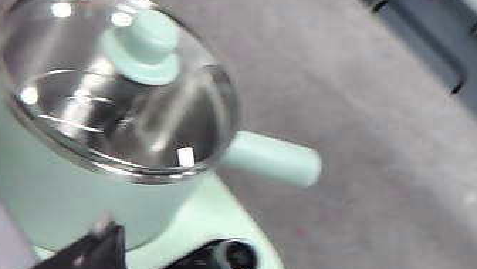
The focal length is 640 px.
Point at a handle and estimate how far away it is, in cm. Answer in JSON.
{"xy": [277, 158], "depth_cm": 48.4}
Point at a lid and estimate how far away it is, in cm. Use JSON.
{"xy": [102, 73], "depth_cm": 38.7}
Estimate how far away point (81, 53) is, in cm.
39.9
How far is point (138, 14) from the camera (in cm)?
39.5
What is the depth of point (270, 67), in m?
0.776
